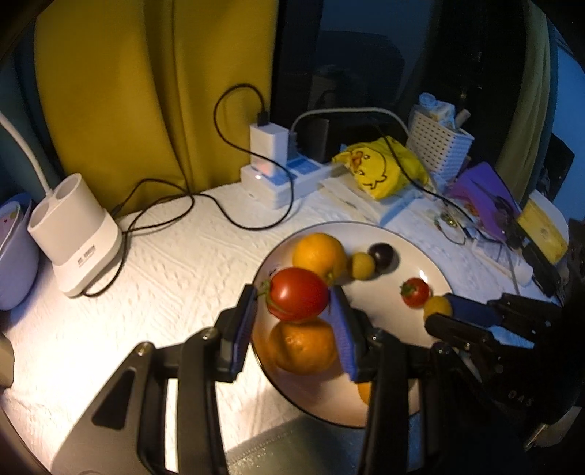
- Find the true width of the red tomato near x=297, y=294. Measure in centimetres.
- about 3.3cm
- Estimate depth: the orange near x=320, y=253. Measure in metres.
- about 0.163m
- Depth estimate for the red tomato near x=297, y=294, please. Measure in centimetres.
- about 10.7cm
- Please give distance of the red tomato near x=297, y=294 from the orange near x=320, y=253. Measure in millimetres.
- about 61mm
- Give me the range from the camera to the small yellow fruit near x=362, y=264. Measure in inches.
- about 7.2in
